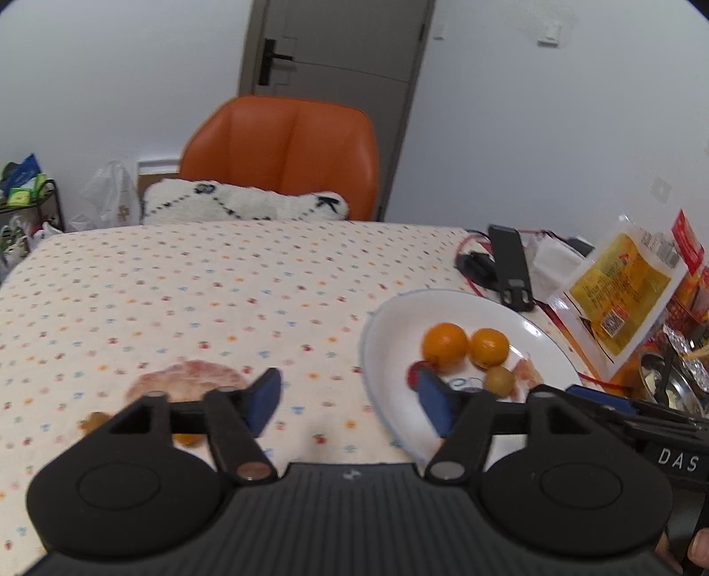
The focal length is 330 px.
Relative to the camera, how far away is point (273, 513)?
4.7 cm

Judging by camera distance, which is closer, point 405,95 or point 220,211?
point 220,211

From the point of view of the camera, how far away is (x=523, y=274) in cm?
40.5

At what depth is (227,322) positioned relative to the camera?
0.283 metres

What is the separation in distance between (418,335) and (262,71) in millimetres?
1502

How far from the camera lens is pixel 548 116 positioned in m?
0.800

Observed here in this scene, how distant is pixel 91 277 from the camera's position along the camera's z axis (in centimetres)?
28.9

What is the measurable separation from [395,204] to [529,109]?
3.280 ft

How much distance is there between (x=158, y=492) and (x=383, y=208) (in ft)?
6.386

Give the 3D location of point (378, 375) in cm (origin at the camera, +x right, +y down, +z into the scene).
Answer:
(1.9, 5.7, 23.3)

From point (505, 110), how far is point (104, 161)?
1.808 meters

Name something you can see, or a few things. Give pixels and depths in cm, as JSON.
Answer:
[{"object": "flat pink citrus slice", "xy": [188, 383], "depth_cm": 19.9}, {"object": "dotted tablecloth", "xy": [200, 301], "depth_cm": 29.9}]

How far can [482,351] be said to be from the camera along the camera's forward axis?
271 mm

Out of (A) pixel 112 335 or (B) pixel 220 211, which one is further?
(B) pixel 220 211

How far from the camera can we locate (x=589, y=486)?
1.74 inches

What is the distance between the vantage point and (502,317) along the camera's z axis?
31.0cm

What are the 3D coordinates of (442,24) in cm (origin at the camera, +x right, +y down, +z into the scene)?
(44.2, -133.8, 116.4)

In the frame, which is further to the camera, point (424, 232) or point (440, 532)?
point (424, 232)
